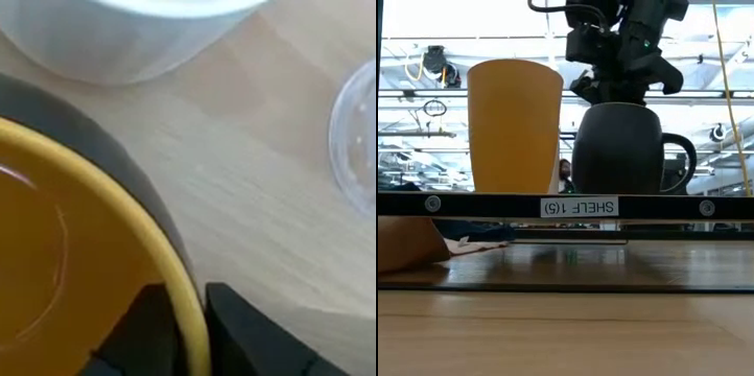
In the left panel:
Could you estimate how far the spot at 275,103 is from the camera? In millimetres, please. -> 210 mm
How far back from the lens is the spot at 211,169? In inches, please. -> 8.0 in
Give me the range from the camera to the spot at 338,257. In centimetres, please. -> 21.7 cm
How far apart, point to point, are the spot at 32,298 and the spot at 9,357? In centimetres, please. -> 1.7 cm
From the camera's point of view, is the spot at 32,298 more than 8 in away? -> nope
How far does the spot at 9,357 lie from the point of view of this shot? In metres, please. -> 0.151 m
